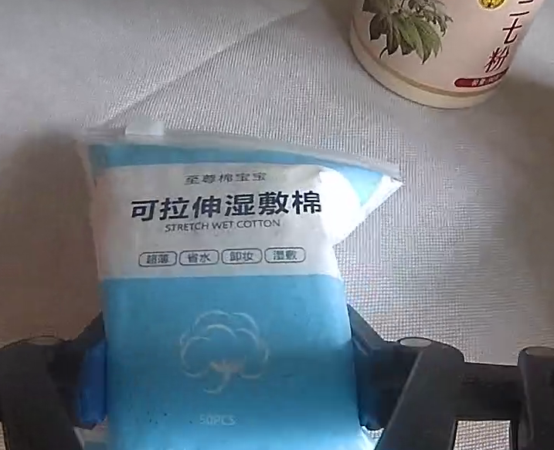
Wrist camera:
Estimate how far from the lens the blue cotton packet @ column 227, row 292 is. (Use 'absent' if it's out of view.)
11.7 centimeters

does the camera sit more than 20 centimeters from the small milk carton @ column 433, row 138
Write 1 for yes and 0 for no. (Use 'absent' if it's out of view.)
absent

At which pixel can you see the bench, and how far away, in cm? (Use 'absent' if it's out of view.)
absent

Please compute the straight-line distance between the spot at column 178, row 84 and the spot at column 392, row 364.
15.3 centimeters

